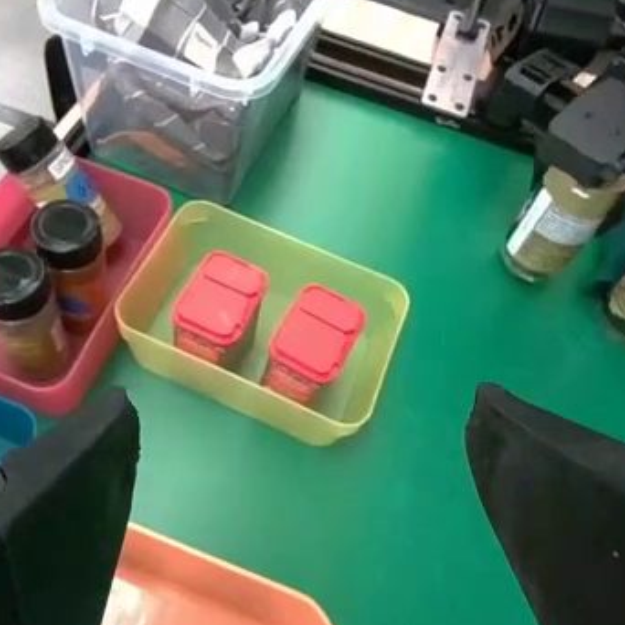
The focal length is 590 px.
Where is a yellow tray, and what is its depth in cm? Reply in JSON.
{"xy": [207, 227], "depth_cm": 47.5}
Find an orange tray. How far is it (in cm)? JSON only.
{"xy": [187, 594], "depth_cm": 36.7}
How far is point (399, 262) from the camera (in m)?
0.535
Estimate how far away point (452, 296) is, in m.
0.522
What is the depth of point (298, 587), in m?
0.385
